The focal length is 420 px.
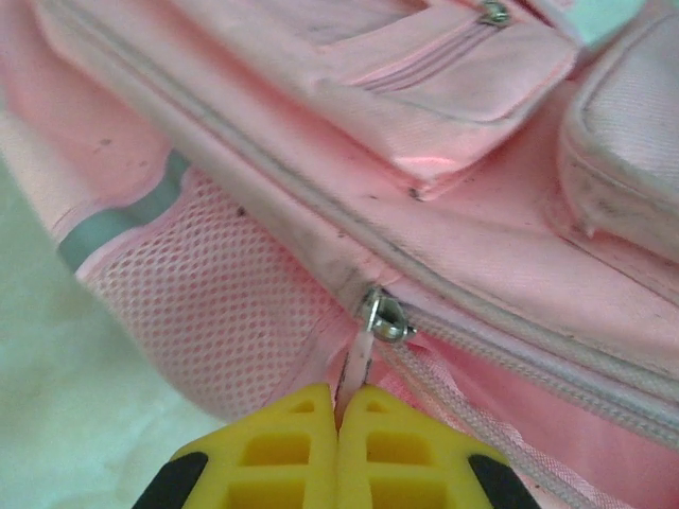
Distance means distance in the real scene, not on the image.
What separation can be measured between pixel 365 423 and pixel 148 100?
0.340 ft

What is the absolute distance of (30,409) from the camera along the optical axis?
6.59 inches

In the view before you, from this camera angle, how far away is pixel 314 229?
0.103 metres

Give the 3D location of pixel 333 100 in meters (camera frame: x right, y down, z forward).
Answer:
(0.000, -0.042, 0.110)

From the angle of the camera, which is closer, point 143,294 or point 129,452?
point 143,294

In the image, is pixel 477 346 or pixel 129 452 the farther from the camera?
pixel 129 452

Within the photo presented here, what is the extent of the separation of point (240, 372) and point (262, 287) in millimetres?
23

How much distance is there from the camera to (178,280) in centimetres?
11.5

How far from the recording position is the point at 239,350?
11.2 cm

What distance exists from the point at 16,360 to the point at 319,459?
6.60 inches

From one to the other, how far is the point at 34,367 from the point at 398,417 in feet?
0.546

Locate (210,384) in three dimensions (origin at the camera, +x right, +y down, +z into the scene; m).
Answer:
(-0.033, 0.034, 0.111)

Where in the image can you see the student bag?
[245, 287]

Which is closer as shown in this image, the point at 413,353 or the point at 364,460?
the point at 364,460

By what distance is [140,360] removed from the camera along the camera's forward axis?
0.602ft

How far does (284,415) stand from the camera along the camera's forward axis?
0.077 meters

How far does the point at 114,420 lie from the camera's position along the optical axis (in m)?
0.175

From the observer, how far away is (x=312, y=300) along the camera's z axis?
0.110m
